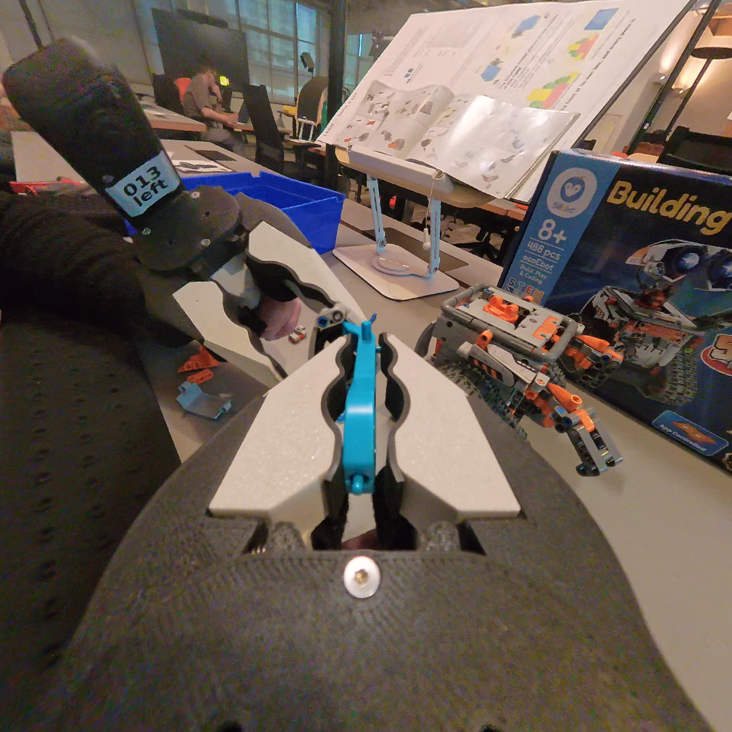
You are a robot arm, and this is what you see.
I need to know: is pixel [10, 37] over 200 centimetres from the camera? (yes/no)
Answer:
Yes
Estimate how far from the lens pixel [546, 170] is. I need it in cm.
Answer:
About 32.4 centimetres from the camera.
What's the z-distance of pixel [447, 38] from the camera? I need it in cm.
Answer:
That's 49.6 centimetres.
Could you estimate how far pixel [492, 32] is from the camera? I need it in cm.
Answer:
Looks like 45.5 centimetres.
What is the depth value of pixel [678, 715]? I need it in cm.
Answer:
Depth: 4.0 centimetres.
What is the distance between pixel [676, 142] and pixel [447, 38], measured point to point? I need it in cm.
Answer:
About 94.3 centimetres, straight-line.
